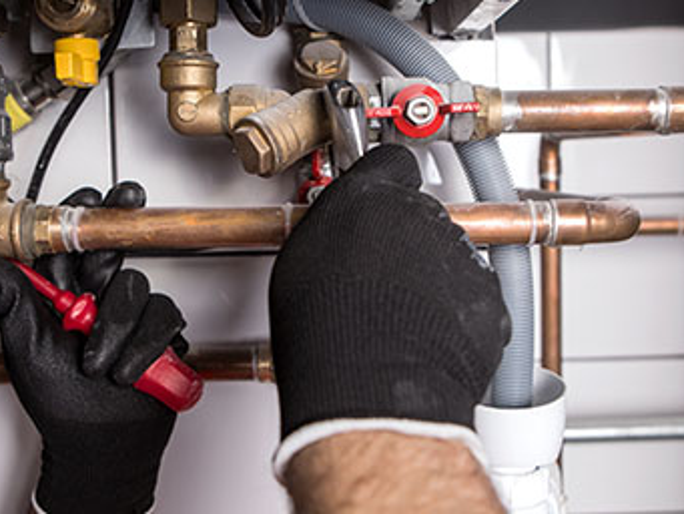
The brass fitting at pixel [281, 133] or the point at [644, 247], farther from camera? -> My answer is the point at [644, 247].
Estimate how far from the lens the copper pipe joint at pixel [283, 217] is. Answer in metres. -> About 0.535m.
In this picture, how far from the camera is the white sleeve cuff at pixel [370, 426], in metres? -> Maybe 0.423m.
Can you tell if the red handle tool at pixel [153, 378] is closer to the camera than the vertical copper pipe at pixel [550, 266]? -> yes
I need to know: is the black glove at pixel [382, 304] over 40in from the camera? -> no
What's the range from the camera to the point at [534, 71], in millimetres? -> It's 658mm away.
